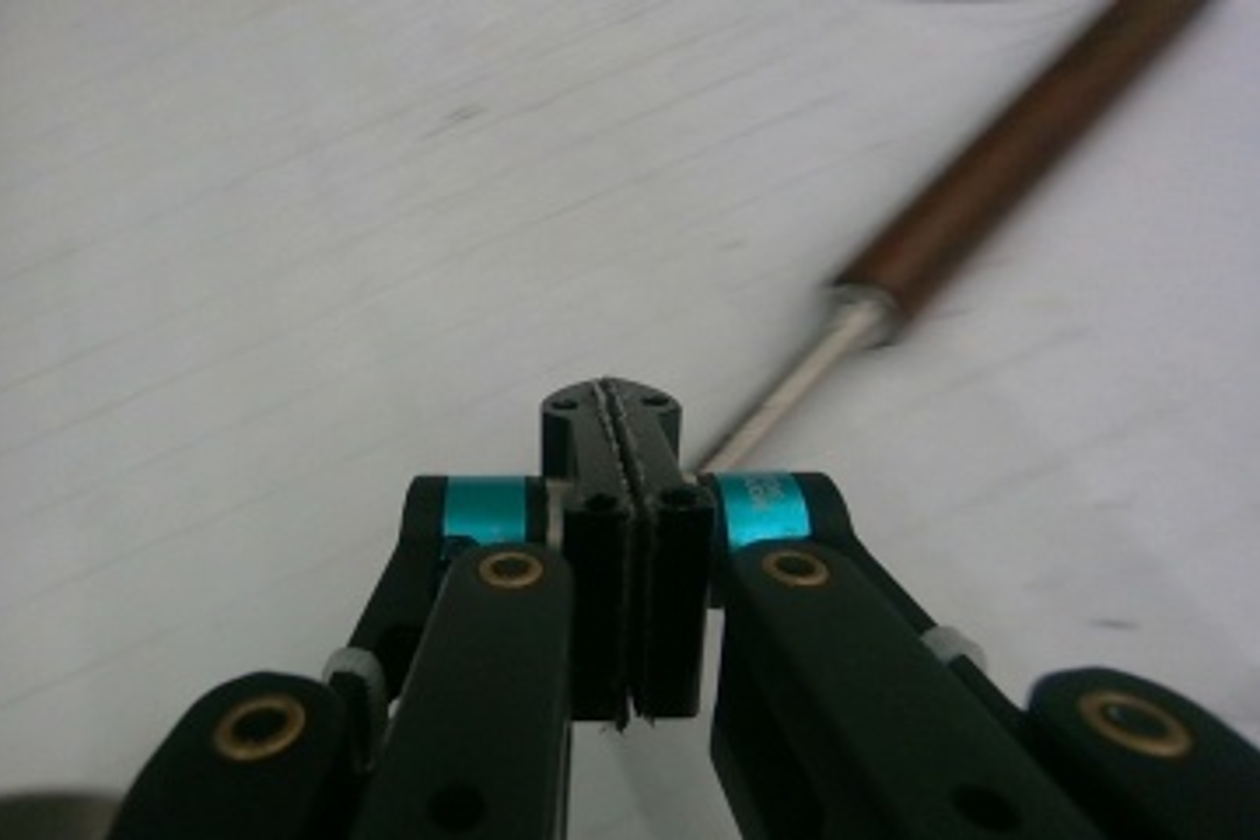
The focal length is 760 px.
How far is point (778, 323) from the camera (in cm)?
14.6
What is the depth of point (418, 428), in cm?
15.0
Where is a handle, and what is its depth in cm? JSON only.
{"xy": [1009, 159], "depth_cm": 14.8}
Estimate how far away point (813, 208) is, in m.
0.159
